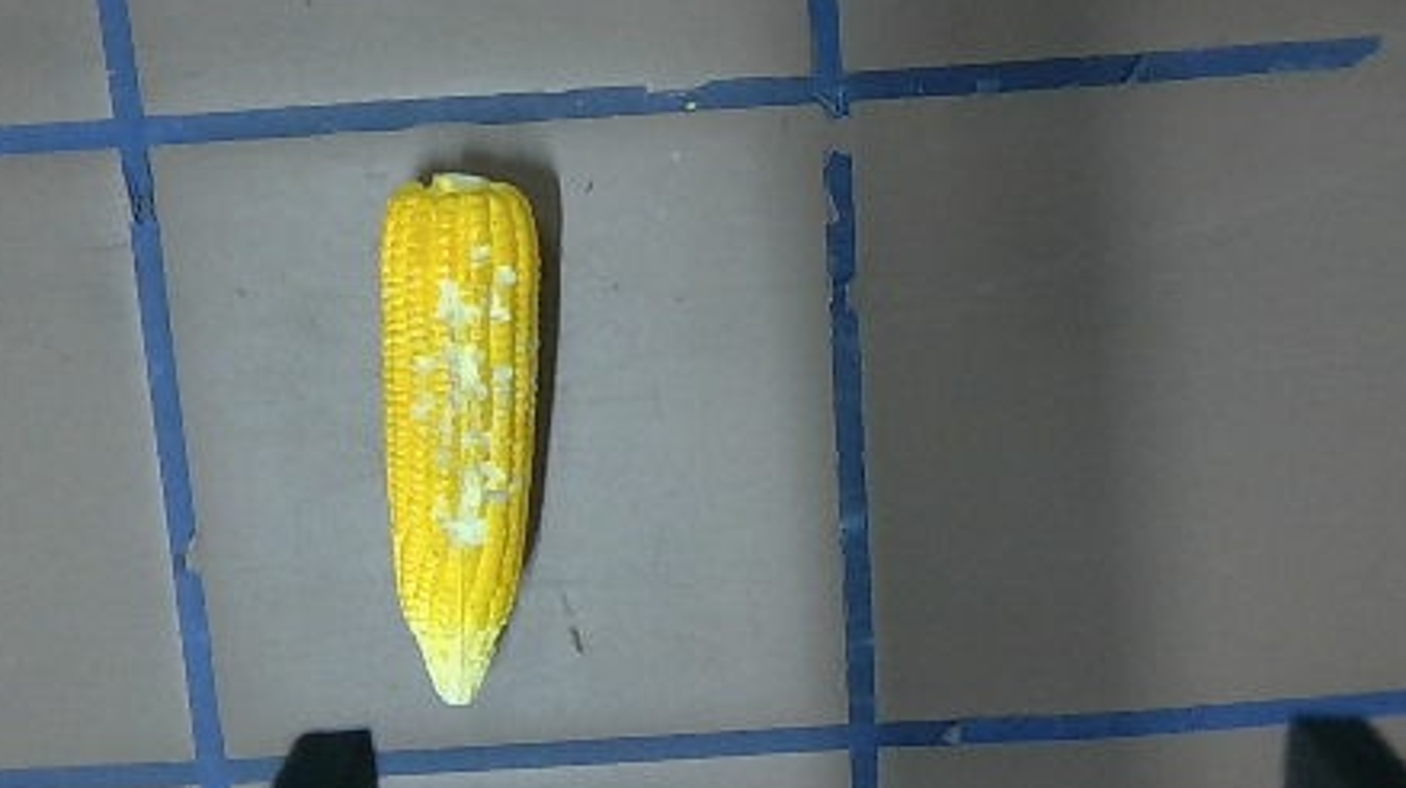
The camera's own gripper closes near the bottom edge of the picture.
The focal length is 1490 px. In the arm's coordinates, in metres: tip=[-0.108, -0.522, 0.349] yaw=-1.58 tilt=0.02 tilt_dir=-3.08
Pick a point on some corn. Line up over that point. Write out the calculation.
Corn: at (456, 235)
Spot straight below the gripper: (746, 259)
Offset right in the image ≈ -0.091 m
Offset up in the image ≈ 0.016 m
Image right, in the arm's axes = (cos(yaw), sin(yaw)) = (cos(-1.58), sin(-1.58)) = (-0.009, -1.000)
Image up, in the arm's axes = (-sin(yaw), cos(yaw)) = (1.000, -0.009)
Move = offset right * image right + offset up * image up = -0.091 * (-0.009, -1.000) + 0.016 * (1.000, -0.009) = (0.017, 0.091) m
New position = tip + move = (-0.108, -0.522) + (0.017, 0.091) = (-0.091, -0.431) m
Distance to move = sqrt(0.017^2 + 0.091^2) = 0.093 m
Lined up already (within 0.02 m)? 0.093 >= 0.02, so no
